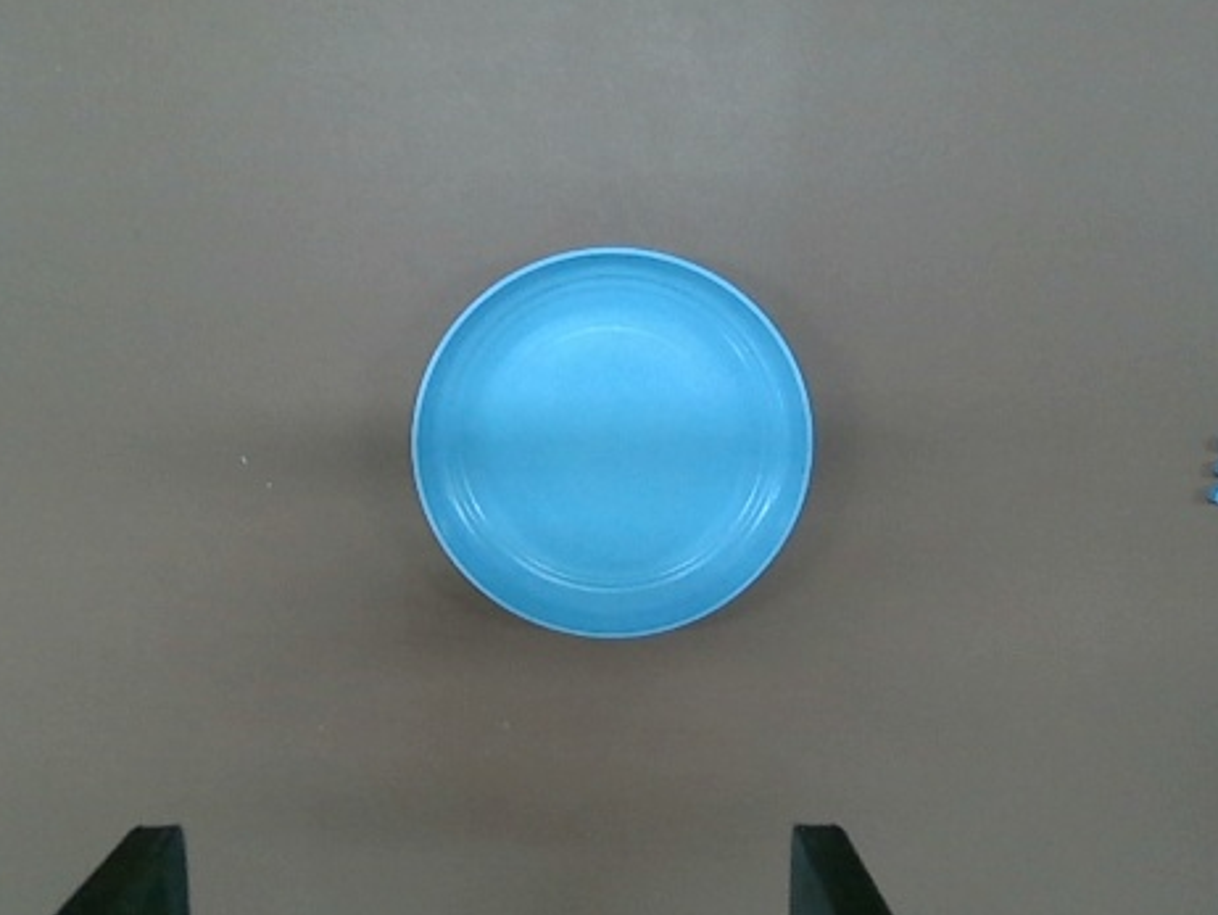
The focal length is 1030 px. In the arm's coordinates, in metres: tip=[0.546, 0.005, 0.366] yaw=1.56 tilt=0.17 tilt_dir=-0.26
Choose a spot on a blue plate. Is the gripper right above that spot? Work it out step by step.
Blue plate: at (610, 417)
Going straight down, the gripper lands at: (565, 402)
Offset right in the picture ~ 0.023 m
Offset up in the picture ~ -0.008 m
Picture right, in the arm's axes = (cos(yaw), sin(yaw)) = (cos(1.56), sin(1.56)) = (0.011, 1.000)
Picture up, in the arm's axes = (-sin(yaw), cos(yaw)) = (-1.000, 0.011)
Move = offset right * picture right + offset up * picture up = 0.023 * (0.011, 1.000) + (-0.008) * (-1.000, 0.011) = (0.008, 0.023) m
Goal = tip + move = (0.546, 0.005) + (0.008, 0.023) = (0.554, 0.028) m
Distance to move = sqrt(0.008**2 + 0.023**2) = 0.024 m
Lined up (within 0.02 m)? 0.024 >= 0.02, so no
